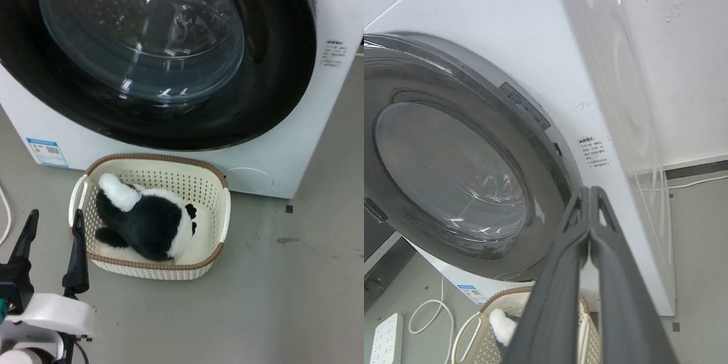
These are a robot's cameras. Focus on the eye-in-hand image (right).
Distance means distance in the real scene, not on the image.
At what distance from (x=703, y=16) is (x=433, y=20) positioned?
648 mm

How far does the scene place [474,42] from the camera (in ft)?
0.969

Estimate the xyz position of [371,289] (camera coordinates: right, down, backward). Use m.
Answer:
(-0.769, 0.479, -1.199)

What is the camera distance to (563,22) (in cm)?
24.5

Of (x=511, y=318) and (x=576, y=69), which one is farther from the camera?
(x=511, y=318)

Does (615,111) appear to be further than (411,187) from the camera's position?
No

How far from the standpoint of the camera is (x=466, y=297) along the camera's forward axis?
93.4 cm

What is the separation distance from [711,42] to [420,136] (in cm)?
73.5

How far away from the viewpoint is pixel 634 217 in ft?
1.206

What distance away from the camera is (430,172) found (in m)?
0.523

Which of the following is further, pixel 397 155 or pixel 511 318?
pixel 511 318

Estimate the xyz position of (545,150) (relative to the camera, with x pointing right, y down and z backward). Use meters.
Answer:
(-0.001, -0.038, -0.297)

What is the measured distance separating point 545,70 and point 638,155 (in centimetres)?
23.6

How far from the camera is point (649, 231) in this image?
1.302ft

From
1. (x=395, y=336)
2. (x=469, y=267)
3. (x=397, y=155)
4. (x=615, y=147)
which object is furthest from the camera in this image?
(x=395, y=336)

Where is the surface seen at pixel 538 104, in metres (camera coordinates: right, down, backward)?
(-0.008, -0.096, -0.313)

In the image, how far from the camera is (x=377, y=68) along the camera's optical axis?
0.326 metres

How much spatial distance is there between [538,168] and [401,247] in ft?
4.966

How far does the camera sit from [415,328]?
3.043 feet

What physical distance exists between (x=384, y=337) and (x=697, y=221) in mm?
1129

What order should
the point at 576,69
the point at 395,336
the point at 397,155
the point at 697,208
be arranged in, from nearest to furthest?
the point at 576,69 < the point at 397,155 < the point at 697,208 < the point at 395,336

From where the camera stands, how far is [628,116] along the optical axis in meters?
0.410

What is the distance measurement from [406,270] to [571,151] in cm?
129.6
